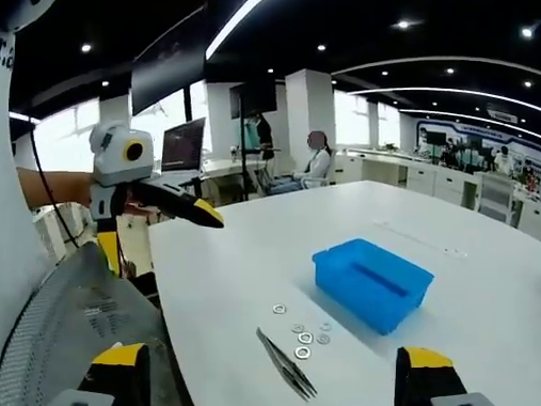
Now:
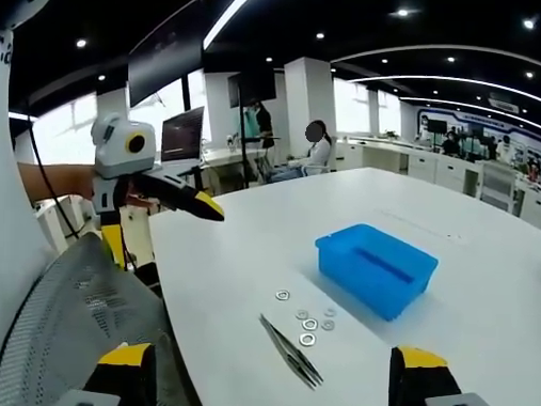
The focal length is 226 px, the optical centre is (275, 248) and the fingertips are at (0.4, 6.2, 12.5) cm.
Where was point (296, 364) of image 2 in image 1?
[291, 377]
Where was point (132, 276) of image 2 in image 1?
[129, 283]
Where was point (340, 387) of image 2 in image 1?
[335, 399]
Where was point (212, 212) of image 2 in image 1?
[212, 219]
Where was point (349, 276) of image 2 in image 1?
[345, 290]
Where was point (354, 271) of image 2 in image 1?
[350, 286]
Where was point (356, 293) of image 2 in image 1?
[352, 307]
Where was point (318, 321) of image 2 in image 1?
[313, 334]
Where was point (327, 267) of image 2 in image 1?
[323, 282]
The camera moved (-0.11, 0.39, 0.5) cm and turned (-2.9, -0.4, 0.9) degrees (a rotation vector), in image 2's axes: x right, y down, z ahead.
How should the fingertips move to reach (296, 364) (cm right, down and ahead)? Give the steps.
Same point in image 1: (291, 377)
Lens distortion: too large to triangulate
Depth ≈ 22.0 cm
Right of the camera ≈ 2.3 cm
Down from the camera ≈ 12.5 cm
Offset = (right, down, depth) - fingertips = (2.3, 12.5, 22.0) - (0.4, 6.2, 12.5) = (1.9, 6.3, 9.5) cm
Would closing now pinch that exact spot? no
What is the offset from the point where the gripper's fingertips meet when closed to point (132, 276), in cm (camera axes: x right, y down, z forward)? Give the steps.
Same point in image 1: (129, 283)
Lens distortion: too large to triangulate
Depth ≈ 28.6 cm
Right of the camera ≈ -21.2 cm
Down from the camera ≈ 4.1 cm
Offset = (right, down, depth) - fingertips = (-21.2, 4.1, 28.6) - (0.4, 6.2, 12.5) = (-21.6, -2.1, 16.1) cm
Would closing now pinch that exact spot? no
